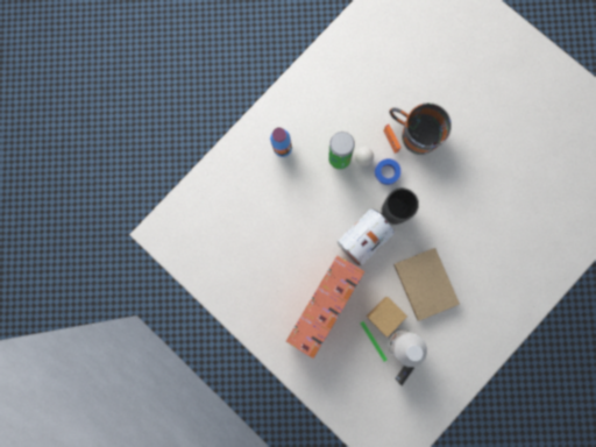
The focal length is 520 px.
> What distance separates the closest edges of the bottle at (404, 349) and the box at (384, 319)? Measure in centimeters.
1
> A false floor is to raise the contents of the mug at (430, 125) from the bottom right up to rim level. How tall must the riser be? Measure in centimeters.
8
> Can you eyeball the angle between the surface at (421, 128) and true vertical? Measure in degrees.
90
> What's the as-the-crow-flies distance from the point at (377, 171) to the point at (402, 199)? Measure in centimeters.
8
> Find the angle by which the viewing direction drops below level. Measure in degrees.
83
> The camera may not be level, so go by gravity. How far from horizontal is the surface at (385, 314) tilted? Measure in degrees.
0
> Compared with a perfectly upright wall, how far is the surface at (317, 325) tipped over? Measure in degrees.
90
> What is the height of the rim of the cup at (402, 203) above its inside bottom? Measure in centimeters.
10
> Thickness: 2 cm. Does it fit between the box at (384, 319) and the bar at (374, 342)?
no
